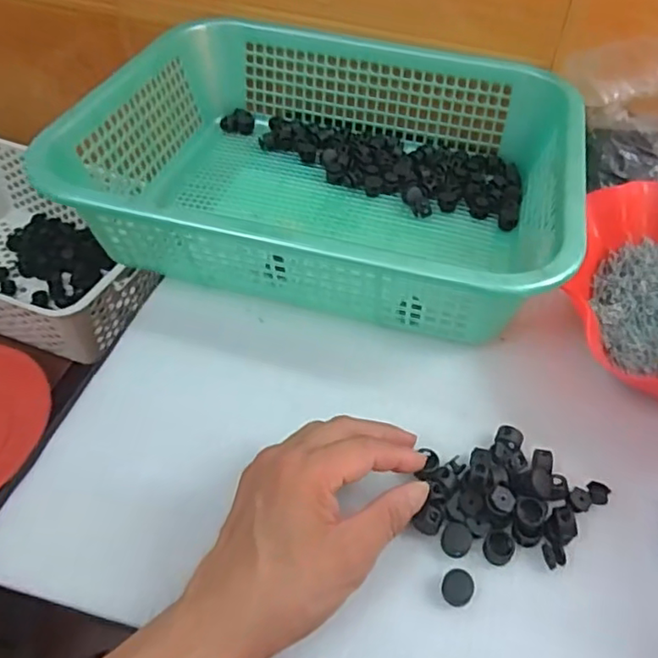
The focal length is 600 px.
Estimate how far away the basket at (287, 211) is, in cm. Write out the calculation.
Opposite edges: (35, 139), (583, 260)
Physical size ≈ 48.0 cm
Apparent size = √((583 − 35)² + (260 − 139)²) = 561 px
Distance from the camera = focal length × physical size ÷ apparent size = 600 × 48.0 ÷ 561 = 51.3 cm
